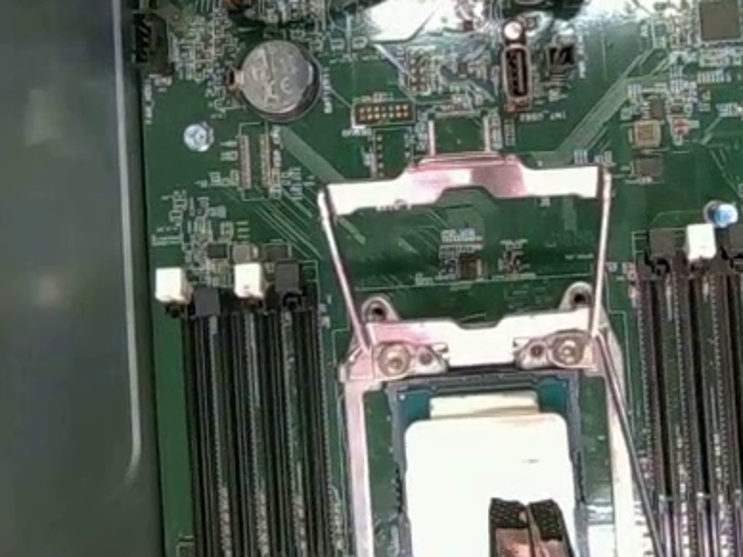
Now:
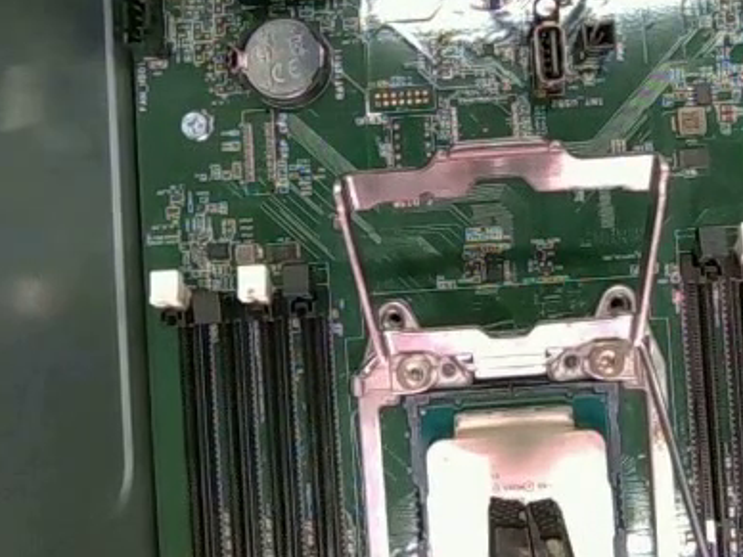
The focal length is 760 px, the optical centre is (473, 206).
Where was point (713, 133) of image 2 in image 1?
[666, 144]
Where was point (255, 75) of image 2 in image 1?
[251, 92]
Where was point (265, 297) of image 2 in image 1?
[259, 292]
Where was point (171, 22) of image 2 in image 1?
[174, 42]
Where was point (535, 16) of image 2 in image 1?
[504, 38]
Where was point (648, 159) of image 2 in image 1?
[594, 170]
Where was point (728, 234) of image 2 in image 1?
[676, 236]
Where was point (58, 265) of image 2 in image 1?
[74, 263]
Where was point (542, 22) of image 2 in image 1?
[510, 44]
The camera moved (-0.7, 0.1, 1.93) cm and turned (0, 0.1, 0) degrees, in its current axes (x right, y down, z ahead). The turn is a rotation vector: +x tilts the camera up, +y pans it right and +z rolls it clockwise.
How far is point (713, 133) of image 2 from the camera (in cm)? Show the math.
Match in image 1: (666, 144)
Lens distortion: small
Corrected for the turn = (666, 144) rotated by (0, -0.1, 0) degrees = (665, 144)
Shift in x = 665 − 713 = -48 px
Pixels from centre = 665 − 473 = 192 px
Depth = (focal length × move right − pixels from centre × move ahead) ÷ shift = (760 × (-0.7) − 192 × 1.93) ÷ (-48) = (-532 − 370.56) ÷ (-48) = -902.56 ÷ (-48) = 18.8 cm
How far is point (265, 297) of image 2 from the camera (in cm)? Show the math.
Match in image 1: (259, 292)
Lens distortion: small
Corrected for the turn = (259, 292) rotated by (0, -0.1, 0) degrees = (258, 292)
Shift in x = 258 − 265 = -7 px, too small to triangulate
Estimated depth ≈ 17.3 cm
